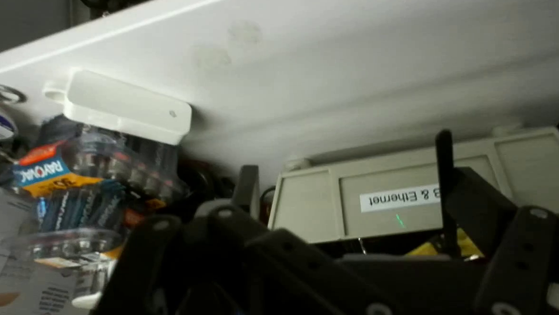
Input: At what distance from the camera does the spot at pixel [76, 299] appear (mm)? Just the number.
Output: 218
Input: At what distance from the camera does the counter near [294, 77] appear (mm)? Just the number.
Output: 241
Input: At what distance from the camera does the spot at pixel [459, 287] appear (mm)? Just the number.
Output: 83
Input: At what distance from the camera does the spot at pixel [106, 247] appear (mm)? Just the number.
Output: 212
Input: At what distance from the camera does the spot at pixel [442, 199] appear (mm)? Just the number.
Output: 163
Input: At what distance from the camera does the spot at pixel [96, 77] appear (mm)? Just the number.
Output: 224
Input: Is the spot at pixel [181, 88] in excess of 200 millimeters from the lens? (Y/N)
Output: Y
